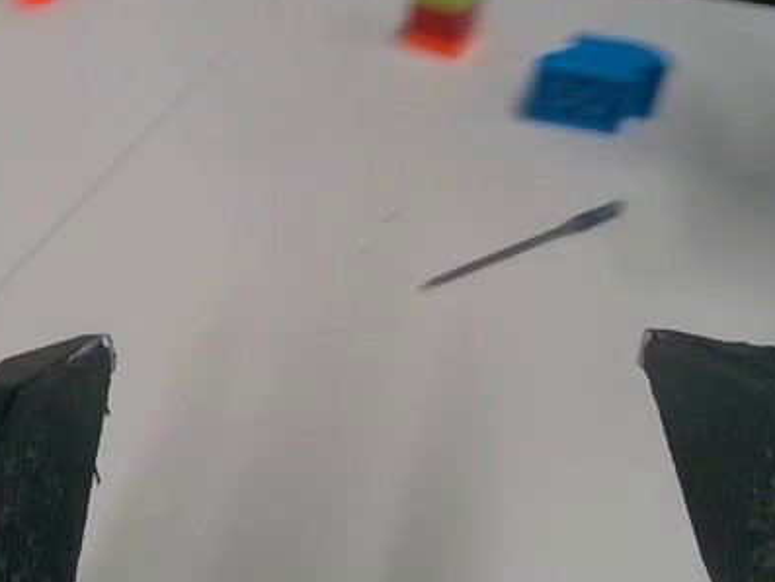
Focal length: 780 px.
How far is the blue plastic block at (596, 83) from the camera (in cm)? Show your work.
True size ≈ 6.2 cm
Opposite edges: (535, 71), (657, 95)
Apparent size = √((657 − 535)² + (95 − 71)²) = 124 px
Depth = focal length × true size / apparent size = 780 × 6.2 / 124 = 39.0 cm
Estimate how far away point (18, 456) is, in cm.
7.3
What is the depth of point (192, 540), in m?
0.230
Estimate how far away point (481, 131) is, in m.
0.378
